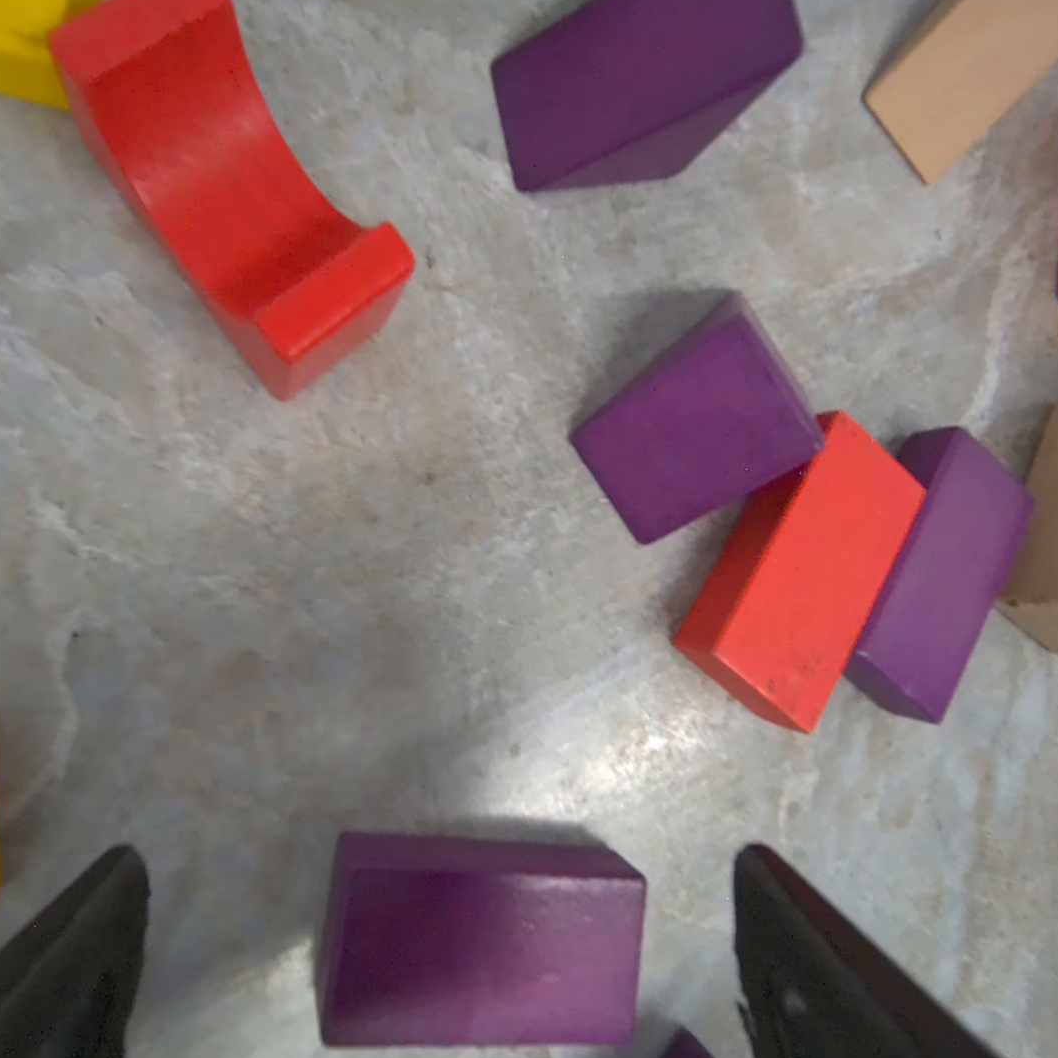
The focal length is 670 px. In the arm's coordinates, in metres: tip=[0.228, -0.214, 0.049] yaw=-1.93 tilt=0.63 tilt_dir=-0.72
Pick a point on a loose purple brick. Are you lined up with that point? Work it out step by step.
Loose purple brick: pixel (485, 939)
Spot straight below the gripper: (396, 786)
Error right in the picture ≈ 0.013 m
Error up in the picture ≈ -0.022 m
Picture right, in the arm's axes = (cos(yaw), sin(yaw)) = (cos(-1.93), sin(-1.93)) = (-0.352, -0.936)
Picture up, in the arm's axes = (-sin(yaw), cos(yaw)) = (0.936, -0.352)
Move = error right × picture right + error up × picture up = 0.013 × (-0.352, -0.936) + (-0.022) × (0.936, -0.352) = (-0.025, -0.004) m
Target = tip + move = (0.228, -0.214) + (-0.025, -0.004) = (0.203, -0.218) m
Length of the move = √((-0.025)² + (-0.004)²) = 0.025 m
Lined up (within 0.02 m)? 0.025 ≥ 0.02, so no
